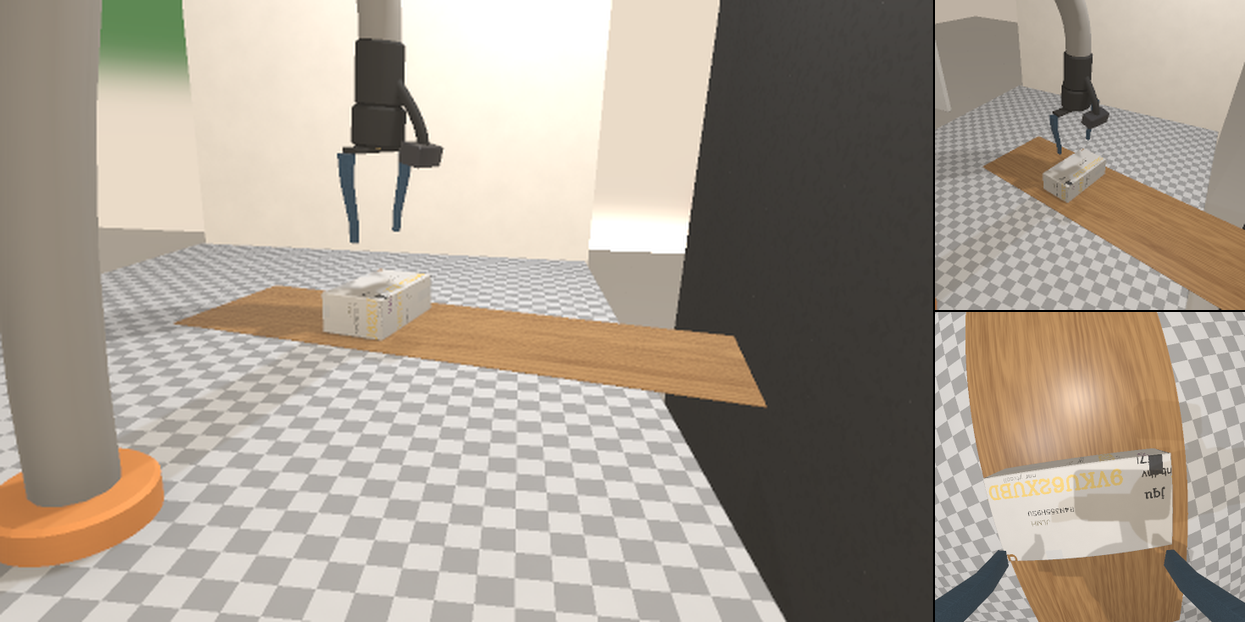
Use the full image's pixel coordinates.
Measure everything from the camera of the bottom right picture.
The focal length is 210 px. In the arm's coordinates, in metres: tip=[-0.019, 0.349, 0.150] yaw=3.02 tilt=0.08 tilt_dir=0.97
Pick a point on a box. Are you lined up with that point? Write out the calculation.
Box: at (1083, 505)
Where the gripper would land: (1088, 516)
Offset right in the image ≈ -0.004 m
Offset up in the image ≈ 0.009 m
Image right, in the arm's axes = (cos(yaw), sin(yaw)) = (cos(3.02), sin(3.02)) = (-0.993, 0.121)
Image up, in the arm's axes = (-sin(yaw), cos(yaw)) = (-0.121, -0.993)
Move = offset right × image right + offset up × image up = -0.004 × (-0.993, 0.121) + 0.009 × (-0.121, -0.993) = (0.003, -0.009) m
New position = tip + move = (-0.019, 0.349) + (0.003, -0.009) = (-0.016, 0.340) m
Length of the move = √(0.003² + (-0.009)²) = 0.009 m
Lined up (within 0.02 m)? 0.009 < 0.02, so yes
